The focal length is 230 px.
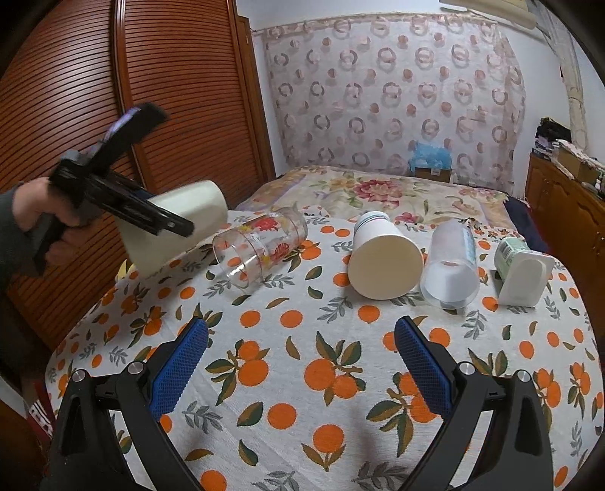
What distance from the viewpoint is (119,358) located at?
181 millimetres

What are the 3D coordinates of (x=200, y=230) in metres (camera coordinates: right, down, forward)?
(-0.122, -0.029, 0.264)

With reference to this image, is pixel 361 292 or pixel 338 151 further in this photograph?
pixel 338 151

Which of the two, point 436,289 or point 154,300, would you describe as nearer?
point 436,289

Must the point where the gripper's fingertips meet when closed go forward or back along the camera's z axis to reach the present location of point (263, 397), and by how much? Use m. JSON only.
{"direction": "forward", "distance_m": 0.022}

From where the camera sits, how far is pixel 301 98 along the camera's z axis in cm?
179.0

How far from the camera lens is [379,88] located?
4.866ft

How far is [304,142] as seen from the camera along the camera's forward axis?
2.066 meters

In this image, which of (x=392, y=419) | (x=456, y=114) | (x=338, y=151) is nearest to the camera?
(x=392, y=419)

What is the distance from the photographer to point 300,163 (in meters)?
2.226

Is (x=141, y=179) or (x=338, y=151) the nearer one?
(x=141, y=179)

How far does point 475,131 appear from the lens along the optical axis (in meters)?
1.290

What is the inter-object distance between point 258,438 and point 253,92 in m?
1.515

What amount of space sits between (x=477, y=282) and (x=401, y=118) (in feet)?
6.372

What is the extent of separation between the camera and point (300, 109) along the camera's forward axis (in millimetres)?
1870

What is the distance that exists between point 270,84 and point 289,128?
1.682 ft

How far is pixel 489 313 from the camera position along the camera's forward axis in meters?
0.170

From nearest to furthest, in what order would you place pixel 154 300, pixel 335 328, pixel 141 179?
pixel 335 328
pixel 154 300
pixel 141 179

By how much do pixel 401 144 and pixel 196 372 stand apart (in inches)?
81.85

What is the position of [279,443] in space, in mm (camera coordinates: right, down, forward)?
(-15, 129, 120)

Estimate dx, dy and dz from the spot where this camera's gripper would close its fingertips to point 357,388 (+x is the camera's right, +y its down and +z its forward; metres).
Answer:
(0.041, 0.063, 0.019)

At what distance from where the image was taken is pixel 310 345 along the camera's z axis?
187 millimetres

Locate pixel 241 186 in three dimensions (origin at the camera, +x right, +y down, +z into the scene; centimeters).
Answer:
(-32.4, -37.2, 120.9)

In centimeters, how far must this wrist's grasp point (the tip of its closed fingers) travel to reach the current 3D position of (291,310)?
9.6

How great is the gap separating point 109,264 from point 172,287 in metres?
0.627

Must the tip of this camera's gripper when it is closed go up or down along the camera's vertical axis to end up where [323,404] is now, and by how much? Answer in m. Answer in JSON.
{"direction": "down", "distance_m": 0.071}

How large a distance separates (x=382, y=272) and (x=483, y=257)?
0.555 feet
